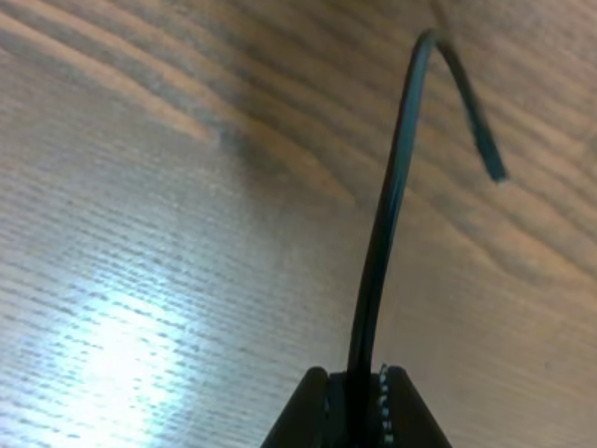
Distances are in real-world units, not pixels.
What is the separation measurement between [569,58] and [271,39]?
0.433 ft

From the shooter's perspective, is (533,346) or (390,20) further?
(533,346)

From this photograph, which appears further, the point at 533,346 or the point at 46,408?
the point at 533,346

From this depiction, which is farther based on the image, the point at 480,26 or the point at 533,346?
the point at 533,346

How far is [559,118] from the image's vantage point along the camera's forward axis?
206mm

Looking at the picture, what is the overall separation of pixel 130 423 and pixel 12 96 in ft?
0.432

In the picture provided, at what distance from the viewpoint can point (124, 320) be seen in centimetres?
19.8

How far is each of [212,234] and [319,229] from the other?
4.3 centimetres

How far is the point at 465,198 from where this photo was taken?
20.7cm

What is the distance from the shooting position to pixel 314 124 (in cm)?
19.5

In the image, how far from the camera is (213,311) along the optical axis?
0.661 ft

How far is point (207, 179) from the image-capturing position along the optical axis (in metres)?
0.193

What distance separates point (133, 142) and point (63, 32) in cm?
4.4

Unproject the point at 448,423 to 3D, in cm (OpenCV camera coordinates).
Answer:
(7.1, 9.5, 22.2)

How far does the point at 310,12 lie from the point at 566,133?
0.413 feet

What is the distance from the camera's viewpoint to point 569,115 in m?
0.207

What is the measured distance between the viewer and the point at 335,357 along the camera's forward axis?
8.33 inches

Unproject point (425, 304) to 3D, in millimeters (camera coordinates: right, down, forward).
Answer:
(57, 36, 212)

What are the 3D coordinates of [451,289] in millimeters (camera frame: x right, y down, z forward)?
(69, 30, 212)

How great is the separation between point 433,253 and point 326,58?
94 mm

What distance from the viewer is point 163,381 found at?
203 millimetres
